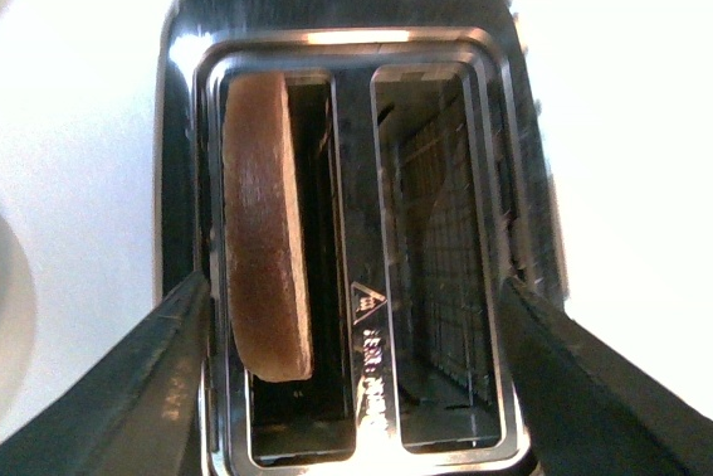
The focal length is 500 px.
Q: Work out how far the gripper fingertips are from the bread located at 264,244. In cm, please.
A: It's 5.1 centimetres.
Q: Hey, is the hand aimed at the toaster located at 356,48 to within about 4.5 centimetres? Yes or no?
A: yes
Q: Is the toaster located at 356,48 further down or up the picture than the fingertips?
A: The toaster located at 356,48 is further up in the picture.
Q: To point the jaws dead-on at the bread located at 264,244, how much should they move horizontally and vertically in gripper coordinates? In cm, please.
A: Move the gripper 2.1 centimetres to the left and 2.0 centimetres down.
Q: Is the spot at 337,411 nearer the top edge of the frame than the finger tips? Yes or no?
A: No.
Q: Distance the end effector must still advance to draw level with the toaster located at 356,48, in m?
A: That'd be 0.120 metres.
